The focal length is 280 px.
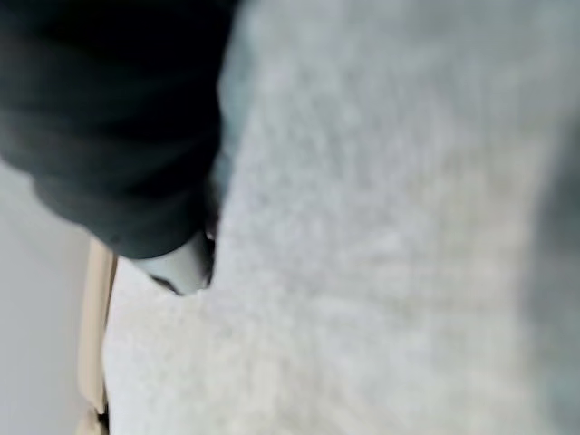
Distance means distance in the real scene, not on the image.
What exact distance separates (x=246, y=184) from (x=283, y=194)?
1.1cm

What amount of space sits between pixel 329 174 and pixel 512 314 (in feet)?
0.125

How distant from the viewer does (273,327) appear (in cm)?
7.3

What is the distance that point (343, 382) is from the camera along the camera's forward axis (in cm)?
6.1

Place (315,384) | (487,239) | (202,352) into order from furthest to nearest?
1. (202,352)
2. (315,384)
3. (487,239)

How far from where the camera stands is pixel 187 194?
75mm

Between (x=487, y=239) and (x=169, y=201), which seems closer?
(x=487, y=239)

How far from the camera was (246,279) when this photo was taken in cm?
7.8

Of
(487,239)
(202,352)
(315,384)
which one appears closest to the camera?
(487,239)

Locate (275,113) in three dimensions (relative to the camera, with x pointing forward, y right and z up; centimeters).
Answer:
(6.2, 0.0, 2.5)

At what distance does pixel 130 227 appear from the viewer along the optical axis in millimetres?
74

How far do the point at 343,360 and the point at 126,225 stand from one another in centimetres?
6.2

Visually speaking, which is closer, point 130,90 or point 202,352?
point 130,90

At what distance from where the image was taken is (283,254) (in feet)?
0.227

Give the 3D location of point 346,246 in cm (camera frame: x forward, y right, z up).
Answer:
(6.0, 1.5, -0.3)

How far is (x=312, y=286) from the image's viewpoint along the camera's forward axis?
2.61 inches

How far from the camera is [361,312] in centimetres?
5.9

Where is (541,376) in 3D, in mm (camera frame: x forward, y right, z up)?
(40, 38, -21)

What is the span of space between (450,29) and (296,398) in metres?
0.077

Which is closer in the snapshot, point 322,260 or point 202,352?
point 322,260

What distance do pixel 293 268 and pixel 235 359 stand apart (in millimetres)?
35

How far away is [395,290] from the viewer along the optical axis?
0.054 metres

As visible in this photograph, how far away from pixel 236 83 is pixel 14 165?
0.051m
